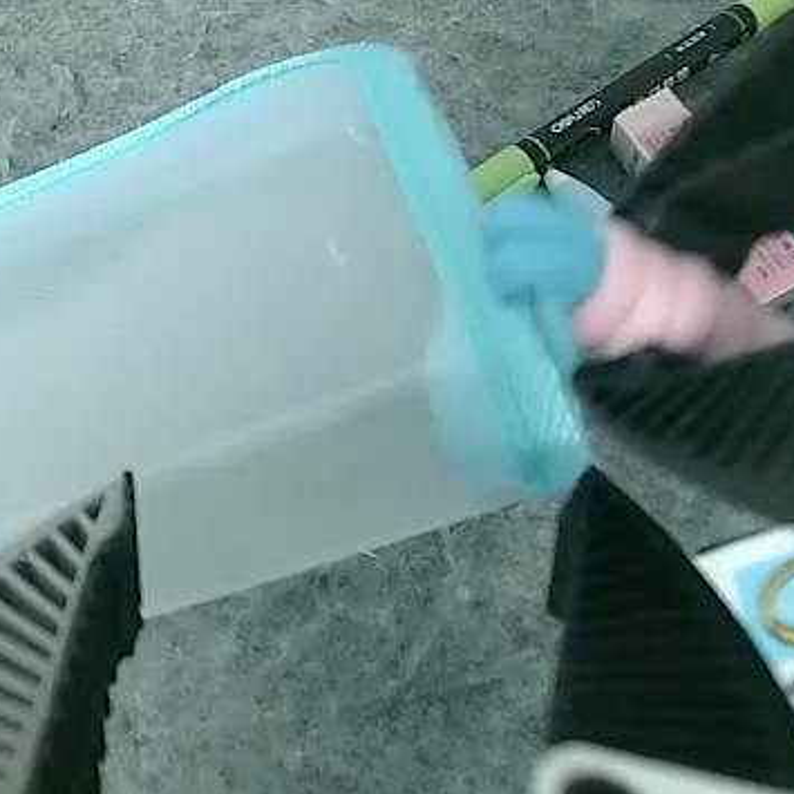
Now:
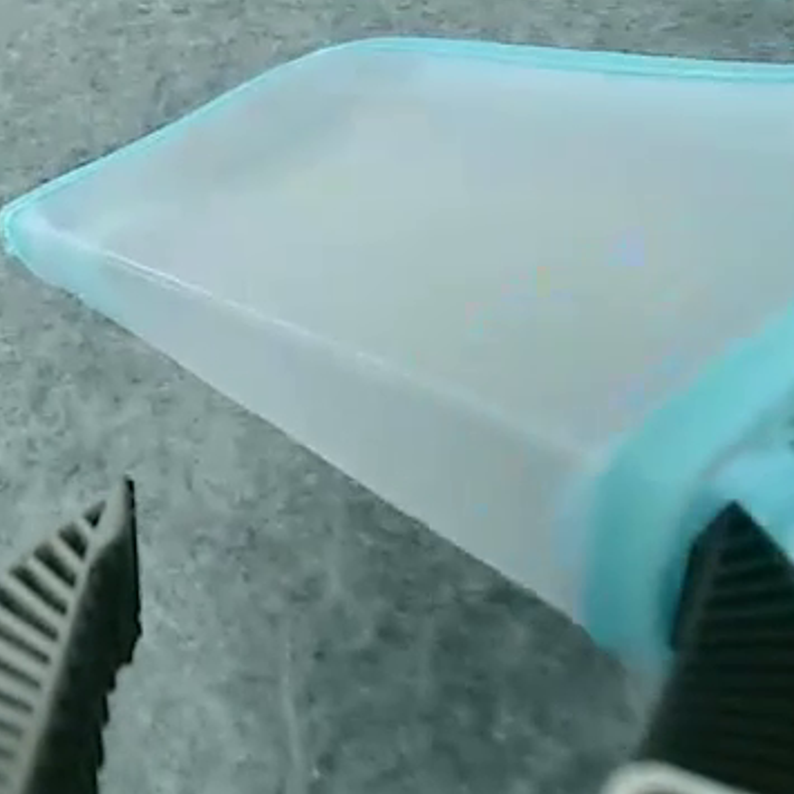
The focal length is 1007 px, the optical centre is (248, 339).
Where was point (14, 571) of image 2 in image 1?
on the gripper
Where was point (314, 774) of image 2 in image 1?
hidden
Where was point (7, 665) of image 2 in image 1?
on the gripper
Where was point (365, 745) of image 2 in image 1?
hidden
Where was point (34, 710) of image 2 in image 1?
on the gripper
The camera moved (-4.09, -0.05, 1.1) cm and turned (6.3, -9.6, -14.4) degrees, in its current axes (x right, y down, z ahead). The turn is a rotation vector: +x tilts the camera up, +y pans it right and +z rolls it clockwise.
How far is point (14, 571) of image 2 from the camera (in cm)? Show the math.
In image 1: it moves with the camera, so can't triangulate
Estimated depth ≈ 10.6 cm
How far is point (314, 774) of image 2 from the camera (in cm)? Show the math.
In image 1: hidden, so can't triangulate
Estimated depth ≈ 20.2 cm
